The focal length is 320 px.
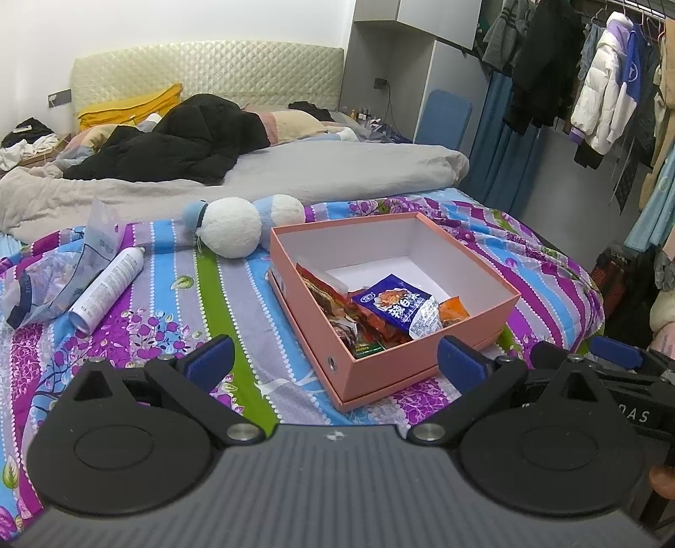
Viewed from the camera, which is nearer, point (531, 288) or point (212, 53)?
point (531, 288)

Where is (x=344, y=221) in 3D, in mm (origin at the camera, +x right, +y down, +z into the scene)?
(15, -83, 607)

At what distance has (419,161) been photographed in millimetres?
1131

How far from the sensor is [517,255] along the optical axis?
31.68 inches

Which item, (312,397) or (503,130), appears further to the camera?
(503,130)

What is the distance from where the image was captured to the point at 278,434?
59 mm

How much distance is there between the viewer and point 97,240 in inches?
17.69

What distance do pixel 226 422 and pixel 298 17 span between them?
2.315 metres

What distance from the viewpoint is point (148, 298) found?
0.508 meters

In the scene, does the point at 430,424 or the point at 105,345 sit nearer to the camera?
the point at 430,424

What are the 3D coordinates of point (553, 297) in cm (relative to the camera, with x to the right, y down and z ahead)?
(55.5, 8.5, 66.9)

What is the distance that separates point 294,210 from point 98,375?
23.93 inches

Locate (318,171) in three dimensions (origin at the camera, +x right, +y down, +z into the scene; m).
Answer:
(-0.056, -0.281, 0.928)

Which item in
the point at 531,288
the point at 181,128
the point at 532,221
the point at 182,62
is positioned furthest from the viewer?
the point at 532,221

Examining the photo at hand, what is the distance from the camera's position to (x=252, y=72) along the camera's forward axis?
1668 mm

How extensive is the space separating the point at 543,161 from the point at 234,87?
91.19 inches

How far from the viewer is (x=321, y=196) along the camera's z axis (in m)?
0.837

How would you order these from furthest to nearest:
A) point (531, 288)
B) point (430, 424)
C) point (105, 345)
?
point (531, 288)
point (105, 345)
point (430, 424)

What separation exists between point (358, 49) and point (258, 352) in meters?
2.234

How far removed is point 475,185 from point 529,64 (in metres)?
1.509

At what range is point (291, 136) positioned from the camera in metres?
1.274

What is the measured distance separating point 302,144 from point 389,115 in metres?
1.412

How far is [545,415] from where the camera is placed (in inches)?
2.22
